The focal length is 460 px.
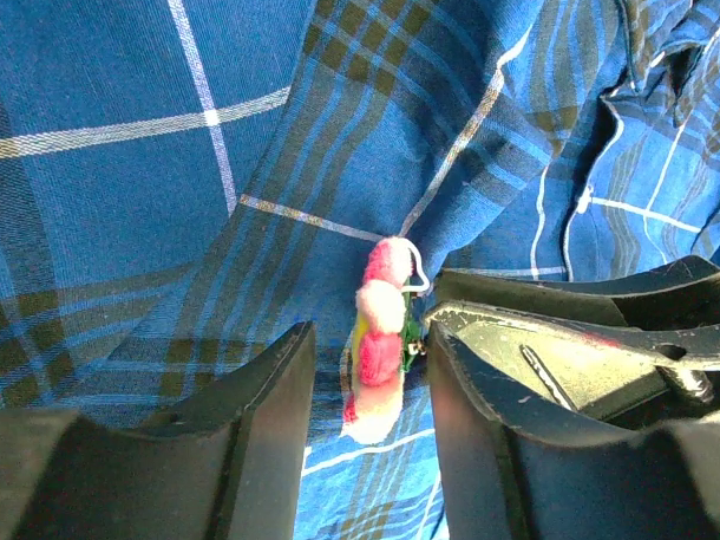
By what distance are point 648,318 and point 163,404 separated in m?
0.177

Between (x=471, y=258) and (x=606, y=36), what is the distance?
0.304 ft

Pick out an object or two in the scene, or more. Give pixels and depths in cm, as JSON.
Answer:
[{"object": "brooch", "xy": [379, 344], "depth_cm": 14.2}]

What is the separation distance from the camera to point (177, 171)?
0.111 metres

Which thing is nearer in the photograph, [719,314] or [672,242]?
[719,314]

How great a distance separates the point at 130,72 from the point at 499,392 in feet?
0.329

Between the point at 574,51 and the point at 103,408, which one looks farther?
the point at 574,51

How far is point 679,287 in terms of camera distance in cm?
17.3

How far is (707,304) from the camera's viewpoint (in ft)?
0.573

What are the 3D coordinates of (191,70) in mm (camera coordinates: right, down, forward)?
(-38, -45, 105)

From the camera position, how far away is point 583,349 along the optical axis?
0.152m

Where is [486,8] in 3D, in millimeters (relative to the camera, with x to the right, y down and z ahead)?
(35, -71, 125)

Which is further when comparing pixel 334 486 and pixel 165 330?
pixel 334 486

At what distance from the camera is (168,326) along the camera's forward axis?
129 millimetres

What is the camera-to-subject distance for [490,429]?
0.224 ft

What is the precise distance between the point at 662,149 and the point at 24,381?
0.318m

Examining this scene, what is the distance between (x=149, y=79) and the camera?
0.330ft

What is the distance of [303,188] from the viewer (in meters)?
0.137
